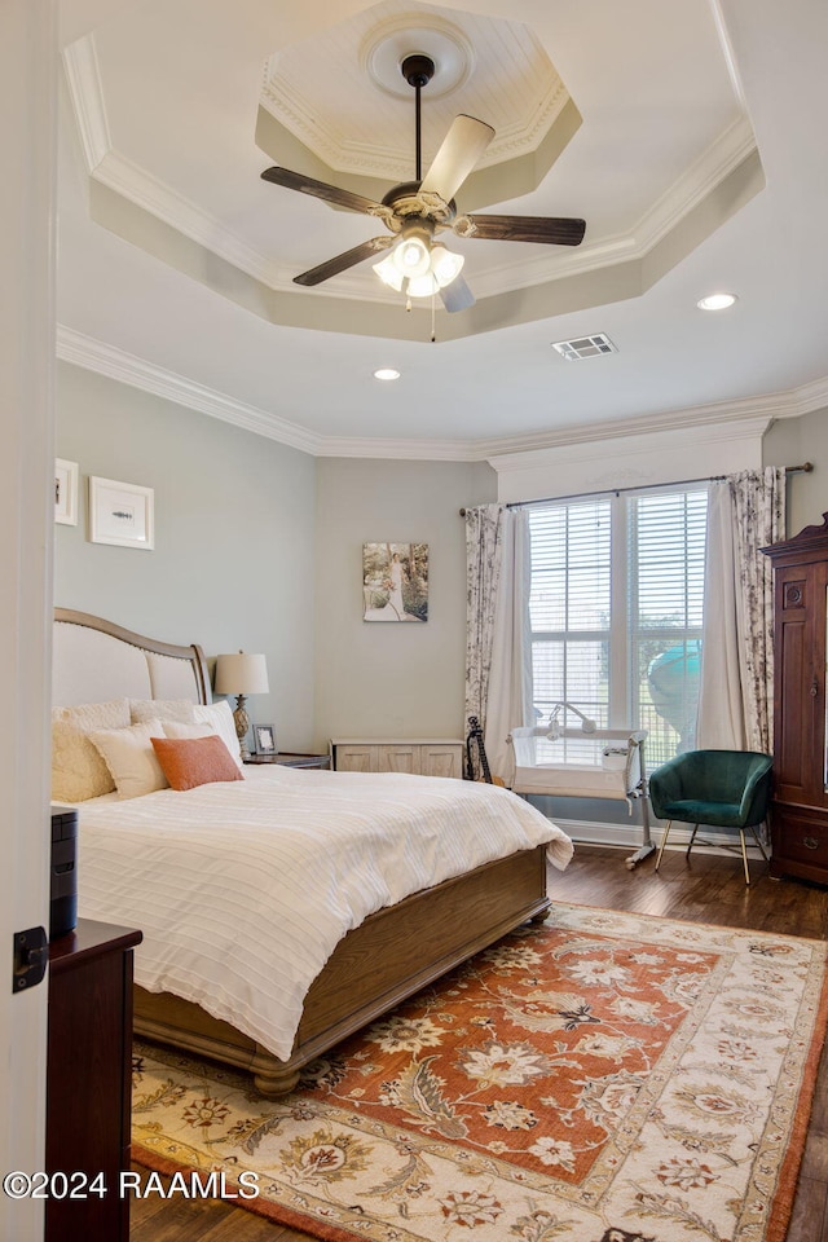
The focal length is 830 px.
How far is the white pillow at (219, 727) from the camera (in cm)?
428.5
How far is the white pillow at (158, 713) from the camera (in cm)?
398.5
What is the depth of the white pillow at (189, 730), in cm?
377.7
